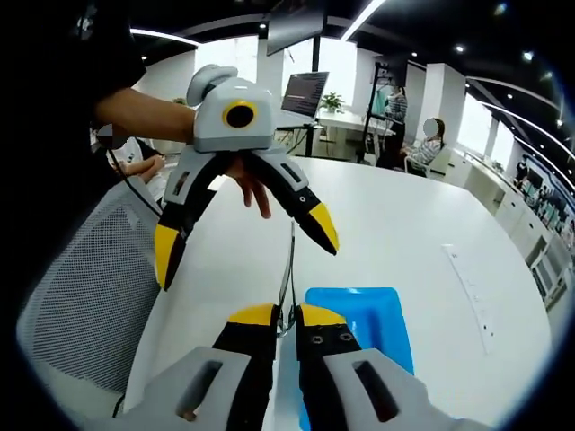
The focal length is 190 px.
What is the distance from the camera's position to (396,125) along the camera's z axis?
1836 millimetres

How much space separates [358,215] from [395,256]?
134mm

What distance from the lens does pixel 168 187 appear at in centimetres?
14.1

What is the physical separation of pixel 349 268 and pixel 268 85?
4.161 metres

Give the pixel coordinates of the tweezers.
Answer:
(288, 265)

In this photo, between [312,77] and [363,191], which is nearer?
[363,191]

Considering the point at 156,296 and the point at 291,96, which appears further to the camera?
the point at 291,96

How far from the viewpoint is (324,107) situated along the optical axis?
2.654m

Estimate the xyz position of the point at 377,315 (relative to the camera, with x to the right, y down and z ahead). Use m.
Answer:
(0.126, 0.136, 0.224)

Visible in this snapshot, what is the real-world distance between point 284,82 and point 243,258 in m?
4.072

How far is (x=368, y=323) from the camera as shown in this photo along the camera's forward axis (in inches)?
8.68

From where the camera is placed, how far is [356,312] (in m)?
0.233

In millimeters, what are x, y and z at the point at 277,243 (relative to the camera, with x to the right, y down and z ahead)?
(-21, 44, 342)

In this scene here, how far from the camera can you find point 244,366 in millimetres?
48

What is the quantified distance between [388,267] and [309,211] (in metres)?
0.231

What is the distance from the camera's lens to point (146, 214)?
0.823ft

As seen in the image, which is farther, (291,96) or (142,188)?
(291,96)

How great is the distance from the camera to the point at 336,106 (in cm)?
260.2
